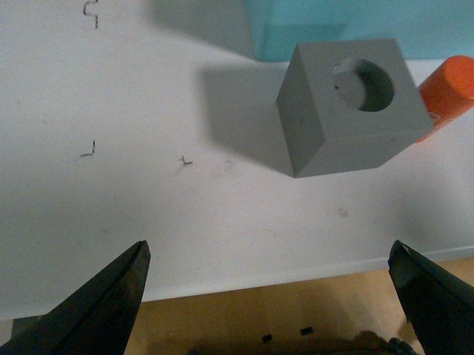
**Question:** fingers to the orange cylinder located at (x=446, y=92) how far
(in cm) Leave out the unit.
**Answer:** 23.2

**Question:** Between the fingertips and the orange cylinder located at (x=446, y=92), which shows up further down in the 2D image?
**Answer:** the fingertips

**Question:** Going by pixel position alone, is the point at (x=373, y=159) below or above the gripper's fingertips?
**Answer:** above

